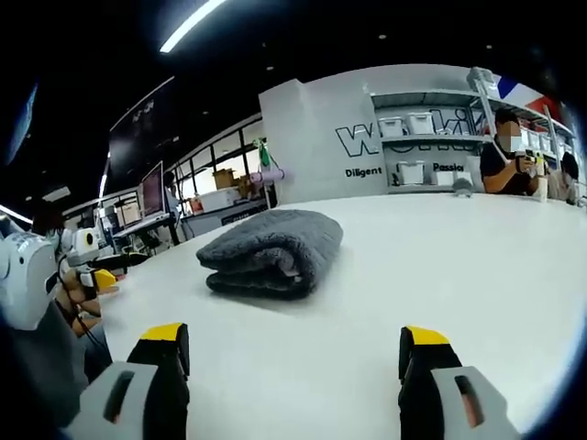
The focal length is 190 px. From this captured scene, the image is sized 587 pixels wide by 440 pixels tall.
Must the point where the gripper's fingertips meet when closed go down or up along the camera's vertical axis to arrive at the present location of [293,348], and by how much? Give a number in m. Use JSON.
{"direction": "down", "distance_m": 0.043}

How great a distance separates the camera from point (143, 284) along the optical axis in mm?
336

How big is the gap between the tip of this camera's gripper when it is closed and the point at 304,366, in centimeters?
4.8

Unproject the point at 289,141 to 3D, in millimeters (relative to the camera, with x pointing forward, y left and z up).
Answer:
(2745, 84, 1467)

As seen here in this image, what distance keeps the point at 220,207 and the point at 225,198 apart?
138 mm

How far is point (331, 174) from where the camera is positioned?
272.7 cm

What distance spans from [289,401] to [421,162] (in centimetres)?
238.9

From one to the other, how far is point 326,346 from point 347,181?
2782 mm

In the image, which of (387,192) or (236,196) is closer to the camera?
(387,192)

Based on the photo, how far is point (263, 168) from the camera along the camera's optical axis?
2546mm

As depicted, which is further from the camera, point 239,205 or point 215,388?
point 239,205

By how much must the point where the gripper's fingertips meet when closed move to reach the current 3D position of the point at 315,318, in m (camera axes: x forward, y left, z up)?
(0.059, -0.010, -0.029)

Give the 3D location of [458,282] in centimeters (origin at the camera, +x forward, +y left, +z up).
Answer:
(16.9, -20.0, -5.7)

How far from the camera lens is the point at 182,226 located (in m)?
2.670

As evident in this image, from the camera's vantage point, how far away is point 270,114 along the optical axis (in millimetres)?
2671

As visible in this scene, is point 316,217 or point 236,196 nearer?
point 316,217

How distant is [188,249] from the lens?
57.5cm

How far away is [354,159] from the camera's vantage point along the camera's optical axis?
2.520 meters

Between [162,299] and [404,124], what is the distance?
257.3 centimetres

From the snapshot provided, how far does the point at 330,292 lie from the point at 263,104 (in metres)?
3.347

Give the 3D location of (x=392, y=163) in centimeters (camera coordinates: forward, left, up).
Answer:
(227.5, -132.7, 99.5)

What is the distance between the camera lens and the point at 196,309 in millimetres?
230

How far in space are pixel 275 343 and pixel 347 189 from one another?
2778 mm

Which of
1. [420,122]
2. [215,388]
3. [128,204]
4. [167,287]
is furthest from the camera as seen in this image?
[128,204]

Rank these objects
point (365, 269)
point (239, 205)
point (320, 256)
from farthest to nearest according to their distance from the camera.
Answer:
point (239, 205) → point (365, 269) → point (320, 256)

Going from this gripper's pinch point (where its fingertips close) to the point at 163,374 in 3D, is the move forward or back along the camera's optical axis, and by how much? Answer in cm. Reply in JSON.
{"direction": "back", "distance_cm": 7.3}

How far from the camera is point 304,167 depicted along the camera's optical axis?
2820mm
